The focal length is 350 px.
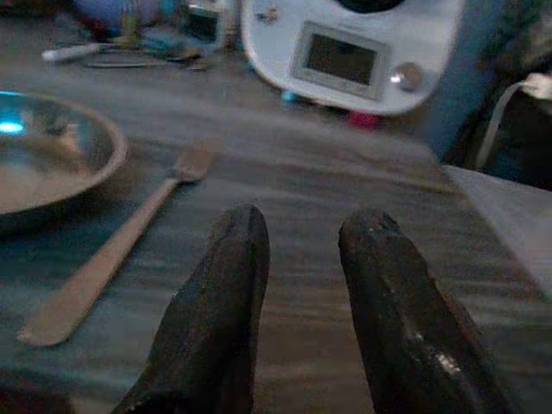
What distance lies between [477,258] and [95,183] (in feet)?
0.902

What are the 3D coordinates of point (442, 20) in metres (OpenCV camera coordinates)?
(0.227, -0.251, 0.472)

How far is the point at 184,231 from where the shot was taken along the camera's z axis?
0.684 ft

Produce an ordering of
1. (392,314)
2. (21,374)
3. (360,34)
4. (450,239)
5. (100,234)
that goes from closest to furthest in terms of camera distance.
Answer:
(392,314) < (21,374) < (100,234) < (450,239) < (360,34)

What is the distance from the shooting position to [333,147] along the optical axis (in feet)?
1.242

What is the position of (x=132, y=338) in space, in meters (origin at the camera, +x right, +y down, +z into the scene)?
(-0.062, 0.058, 0.149)

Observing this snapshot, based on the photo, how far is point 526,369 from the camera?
0.194 metres

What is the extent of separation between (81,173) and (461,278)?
0.871 feet

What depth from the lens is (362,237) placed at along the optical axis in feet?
0.273

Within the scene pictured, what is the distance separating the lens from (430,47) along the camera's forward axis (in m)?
0.473

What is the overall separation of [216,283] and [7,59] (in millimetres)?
443

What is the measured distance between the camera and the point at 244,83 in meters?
0.469

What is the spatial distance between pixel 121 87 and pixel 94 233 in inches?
9.46

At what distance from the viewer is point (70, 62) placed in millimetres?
398

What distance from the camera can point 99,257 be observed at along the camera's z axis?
0.177 metres

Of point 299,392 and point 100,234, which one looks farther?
point 100,234

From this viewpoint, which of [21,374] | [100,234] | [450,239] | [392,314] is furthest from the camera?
[450,239]

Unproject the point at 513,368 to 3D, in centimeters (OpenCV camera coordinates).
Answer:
(13.2, 9.2, 19.2)

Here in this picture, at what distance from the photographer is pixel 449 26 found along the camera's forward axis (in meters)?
0.473

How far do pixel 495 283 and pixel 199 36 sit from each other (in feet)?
1.819

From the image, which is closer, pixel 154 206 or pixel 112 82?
pixel 154 206

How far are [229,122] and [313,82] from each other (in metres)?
0.173

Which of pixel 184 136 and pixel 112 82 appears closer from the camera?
pixel 184 136
